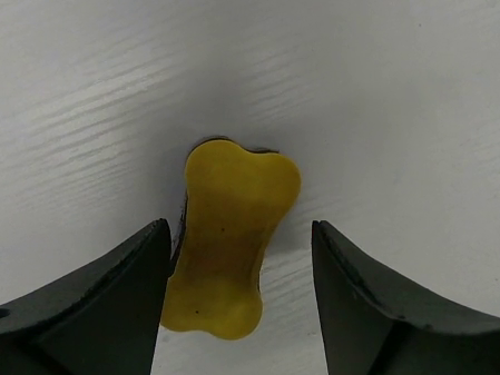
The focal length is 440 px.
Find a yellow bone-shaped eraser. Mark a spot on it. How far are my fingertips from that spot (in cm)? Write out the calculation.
Where the fingertips would meet: at (241, 231), depth ≈ 14.9 cm
Yellow bone-shaped eraser: at (242, 191), depth ≈ 14.7 cm
Ahead = object depth - fingertip depth = 14.7 - 14.9 = -0.2 cm
Right of the fingertips ≈ 0.0 cm
Down from the fingertips ≈ -1.3 cm
Distance = √(ahead² + right² + down²) = √((-0.2)² + 0.0² + (-1.3)²) = 1.3 cm
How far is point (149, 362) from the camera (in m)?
0.12
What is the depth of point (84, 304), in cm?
8.1
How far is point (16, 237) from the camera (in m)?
0.16
